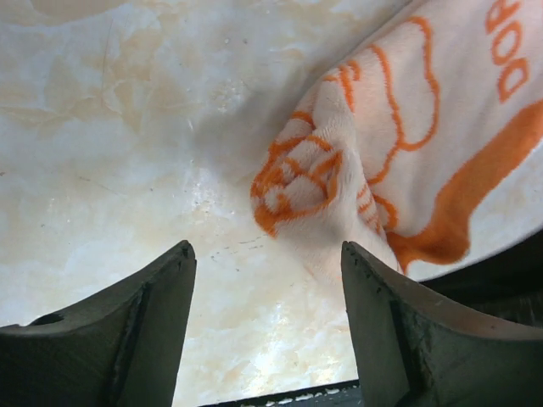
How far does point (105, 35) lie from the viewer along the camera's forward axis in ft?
0.497

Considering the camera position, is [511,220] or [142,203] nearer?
[142,203]

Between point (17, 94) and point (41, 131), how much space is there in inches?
0.65

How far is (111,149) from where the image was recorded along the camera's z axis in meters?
0.171

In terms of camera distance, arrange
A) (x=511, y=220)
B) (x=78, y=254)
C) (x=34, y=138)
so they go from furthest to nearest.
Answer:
(x=511, y=220) > (x=78, y=254) > (x=34, y=138)

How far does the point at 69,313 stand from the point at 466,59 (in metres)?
0.245

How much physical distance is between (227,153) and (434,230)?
160 millimetres

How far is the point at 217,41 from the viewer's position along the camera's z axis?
0.173 m

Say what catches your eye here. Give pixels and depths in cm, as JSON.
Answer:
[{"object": "orange towel", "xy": [377, 152], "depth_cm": 22.3}]

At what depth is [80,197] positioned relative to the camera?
0.567ft

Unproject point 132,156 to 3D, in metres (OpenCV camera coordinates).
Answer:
(-0.067, -0.023, 0.176)

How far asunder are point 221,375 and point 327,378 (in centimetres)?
11.5

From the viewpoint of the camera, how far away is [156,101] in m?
0.171

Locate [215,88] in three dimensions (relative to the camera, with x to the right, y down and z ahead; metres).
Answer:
(-0.028, -0.057, 0.181)

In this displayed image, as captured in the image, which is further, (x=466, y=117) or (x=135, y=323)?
(x=466, y=117)

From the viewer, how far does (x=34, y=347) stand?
46mm

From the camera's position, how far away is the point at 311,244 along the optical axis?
18.9 cm

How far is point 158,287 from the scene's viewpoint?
3.88 inches
